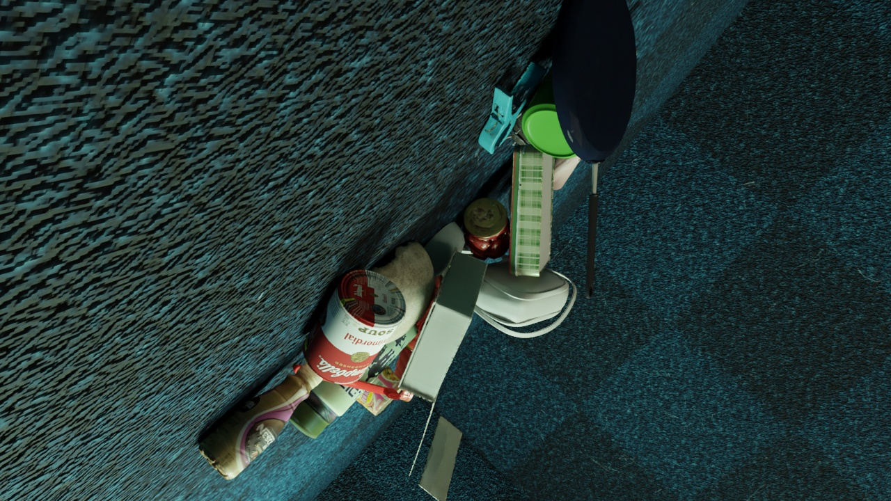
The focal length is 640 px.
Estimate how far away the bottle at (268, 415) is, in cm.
79.6
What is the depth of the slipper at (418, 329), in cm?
111.1
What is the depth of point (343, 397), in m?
0.945
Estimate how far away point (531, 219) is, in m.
0.993
